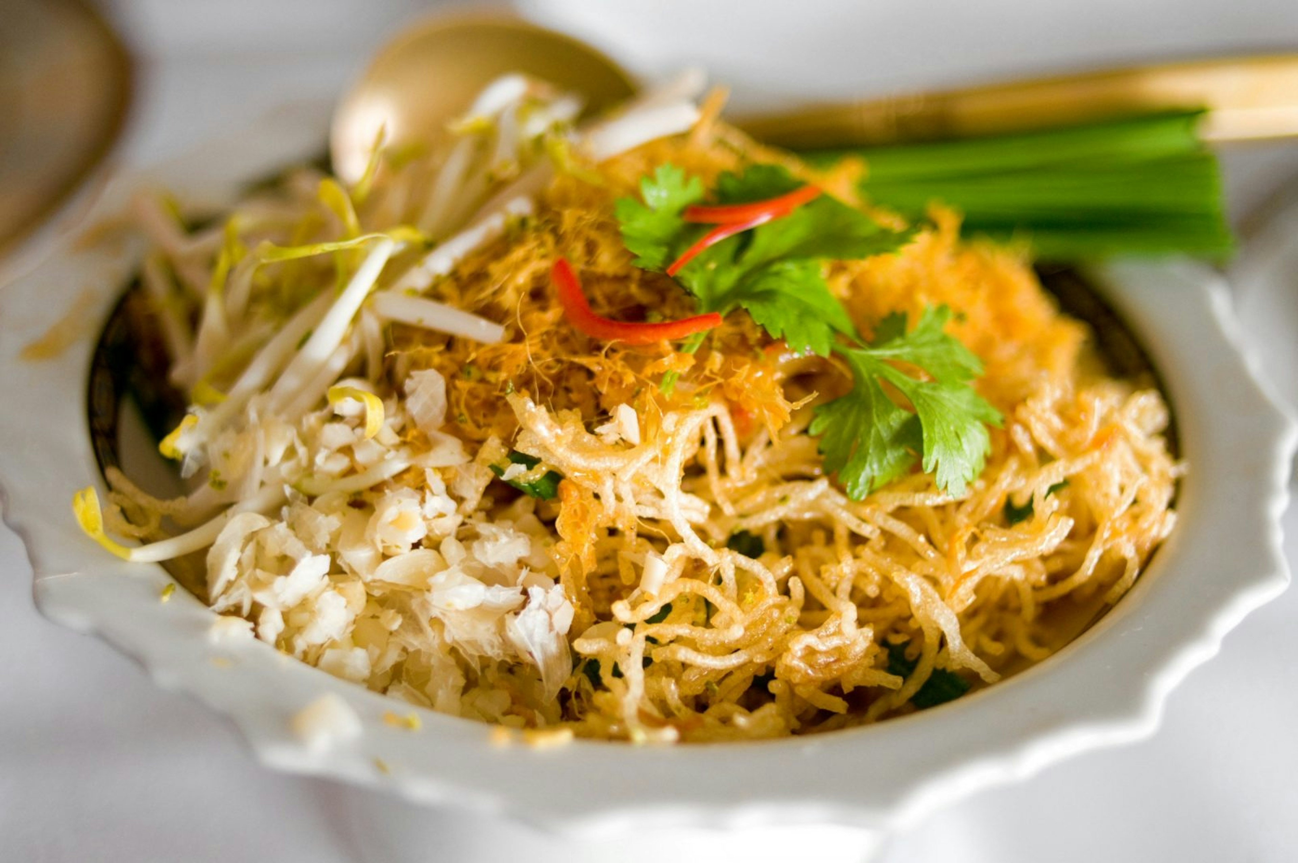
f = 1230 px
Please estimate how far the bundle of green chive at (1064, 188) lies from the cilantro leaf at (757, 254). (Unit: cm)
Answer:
7.6
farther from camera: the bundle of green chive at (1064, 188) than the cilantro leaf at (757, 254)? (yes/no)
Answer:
Yes.
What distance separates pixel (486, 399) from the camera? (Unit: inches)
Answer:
6.0
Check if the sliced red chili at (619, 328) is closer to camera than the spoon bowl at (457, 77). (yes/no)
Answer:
Yes.
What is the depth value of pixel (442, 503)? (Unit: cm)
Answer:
14.6
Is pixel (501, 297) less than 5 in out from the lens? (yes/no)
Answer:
No.
